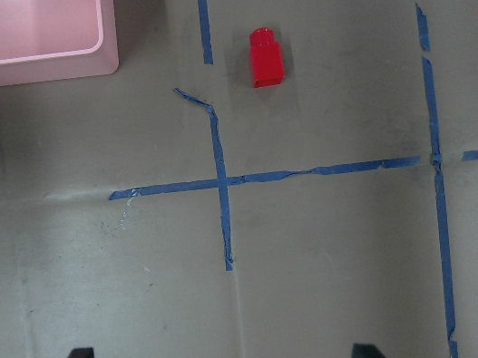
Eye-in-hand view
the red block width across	0.035 m
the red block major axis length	0.062 m
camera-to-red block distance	0.443 m
